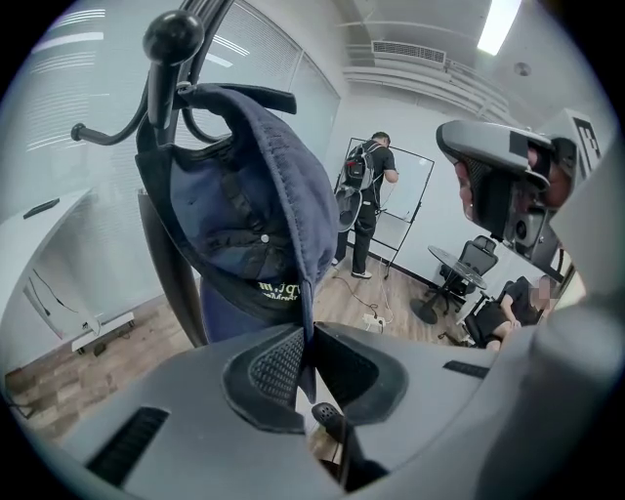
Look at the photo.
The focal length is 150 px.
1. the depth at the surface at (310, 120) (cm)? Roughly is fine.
141 centimetres.
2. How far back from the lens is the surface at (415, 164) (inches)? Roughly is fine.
58 inches, roughly.
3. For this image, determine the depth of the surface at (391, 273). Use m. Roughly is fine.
Somewhere near 1.92 metres.
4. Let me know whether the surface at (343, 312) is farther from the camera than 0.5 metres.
yes
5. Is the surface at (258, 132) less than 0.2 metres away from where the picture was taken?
yes
